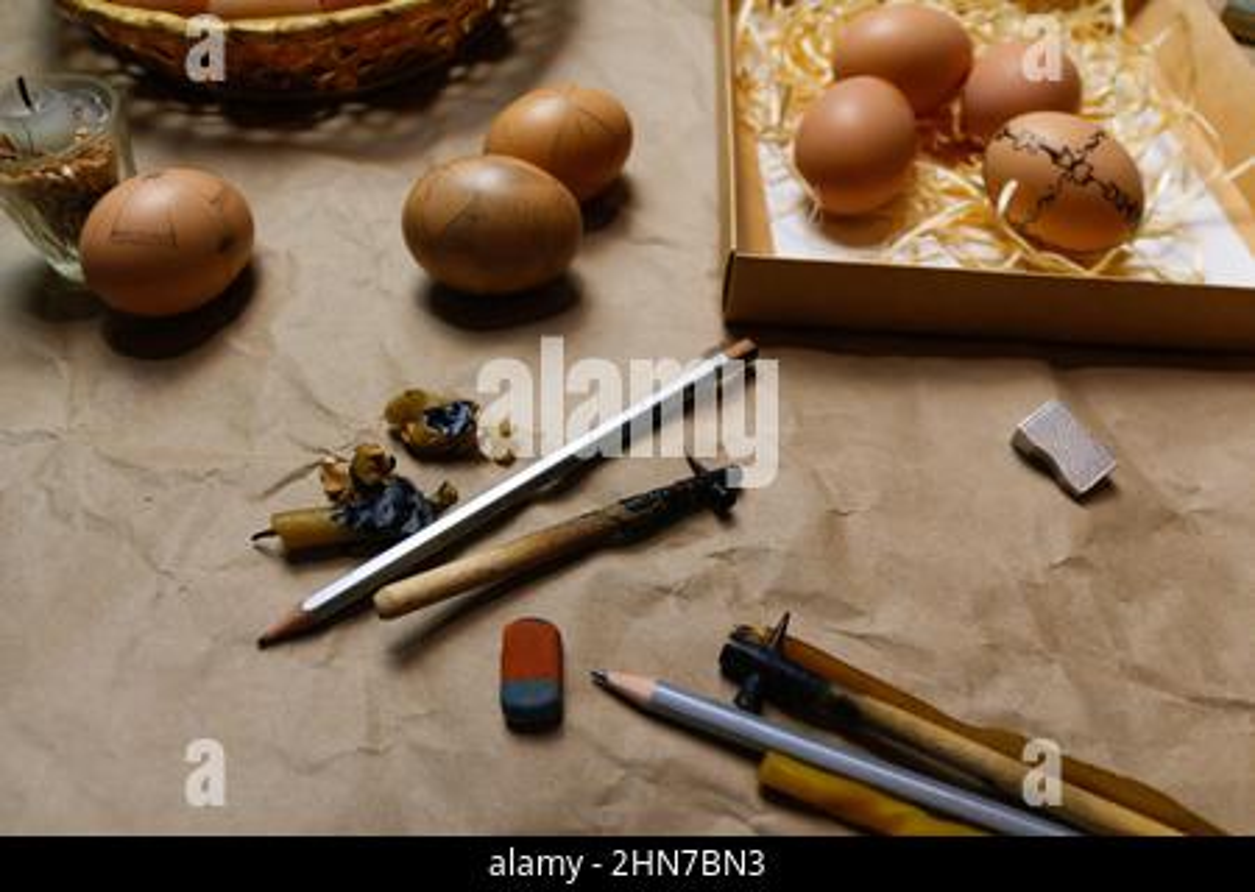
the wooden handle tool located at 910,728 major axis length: 5.4 inches
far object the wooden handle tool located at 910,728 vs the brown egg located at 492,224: the brown egg
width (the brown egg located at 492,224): 1.8 inches
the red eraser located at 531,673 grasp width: 0.7 inches
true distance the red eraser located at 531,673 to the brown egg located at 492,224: 6.4 inches
